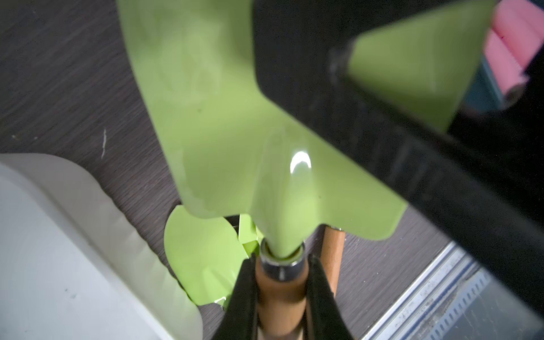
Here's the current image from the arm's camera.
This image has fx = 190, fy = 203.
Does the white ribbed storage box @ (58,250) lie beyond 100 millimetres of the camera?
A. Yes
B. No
A.
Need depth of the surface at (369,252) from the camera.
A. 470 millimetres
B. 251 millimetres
B.
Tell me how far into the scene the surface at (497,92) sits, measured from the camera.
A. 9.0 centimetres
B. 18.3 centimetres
B.
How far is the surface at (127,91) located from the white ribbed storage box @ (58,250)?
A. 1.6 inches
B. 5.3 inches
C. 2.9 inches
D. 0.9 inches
B.
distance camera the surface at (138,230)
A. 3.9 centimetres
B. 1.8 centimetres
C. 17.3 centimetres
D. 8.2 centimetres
C.
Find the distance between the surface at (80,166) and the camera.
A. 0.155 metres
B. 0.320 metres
A.
